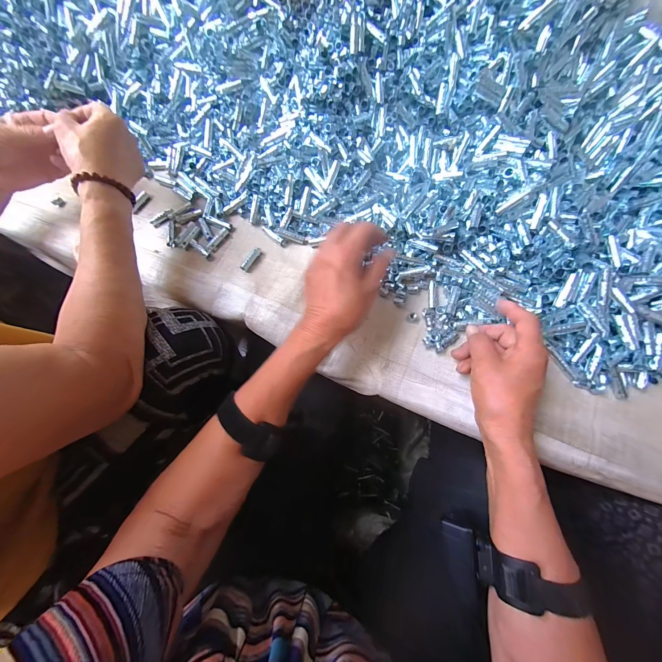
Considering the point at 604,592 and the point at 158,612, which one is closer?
the point at 158,612

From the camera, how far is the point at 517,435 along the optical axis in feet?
0.829

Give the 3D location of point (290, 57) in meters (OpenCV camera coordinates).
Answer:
(-0.057, -0.387, 0.402)

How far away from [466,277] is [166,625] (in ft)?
1.380

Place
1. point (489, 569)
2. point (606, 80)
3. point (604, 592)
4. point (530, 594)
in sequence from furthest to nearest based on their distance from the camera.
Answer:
point (606, 80) → point (604, 592) → point (489, 569) → point (530, 594)

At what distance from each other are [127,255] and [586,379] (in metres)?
0.532

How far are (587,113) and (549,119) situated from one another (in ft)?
0.220

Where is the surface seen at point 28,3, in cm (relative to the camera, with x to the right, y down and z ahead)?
(-46.1, -50.0, 43.4)

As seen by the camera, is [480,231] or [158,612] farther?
[480,231]

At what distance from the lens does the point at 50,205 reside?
44.8 cm

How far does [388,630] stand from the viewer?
1.145 feet

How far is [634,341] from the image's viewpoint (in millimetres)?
302

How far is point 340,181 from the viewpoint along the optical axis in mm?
383

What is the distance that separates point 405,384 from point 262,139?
1.296 ft

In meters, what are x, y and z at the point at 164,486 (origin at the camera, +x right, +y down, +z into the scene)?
(-0.148, 0.137, 0.251)

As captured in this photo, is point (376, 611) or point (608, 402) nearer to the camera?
point (608, 402)

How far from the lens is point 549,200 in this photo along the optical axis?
330 millimetres

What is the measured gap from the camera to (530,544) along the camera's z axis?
9.38 inches

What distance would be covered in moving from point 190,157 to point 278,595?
1.911 ft

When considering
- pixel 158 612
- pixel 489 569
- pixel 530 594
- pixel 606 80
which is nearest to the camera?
pixel 158 612

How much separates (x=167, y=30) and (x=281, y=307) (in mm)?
454

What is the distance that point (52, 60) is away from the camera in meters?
0.455

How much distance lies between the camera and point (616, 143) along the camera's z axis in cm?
38.8
